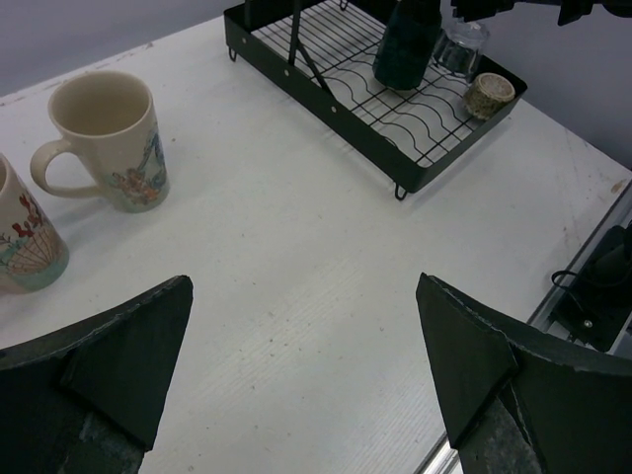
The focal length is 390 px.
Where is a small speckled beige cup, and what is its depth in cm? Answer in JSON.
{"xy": [490, 93], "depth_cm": 57.1}
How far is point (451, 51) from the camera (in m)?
0.564
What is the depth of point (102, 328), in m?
0.093
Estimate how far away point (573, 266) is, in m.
0.507
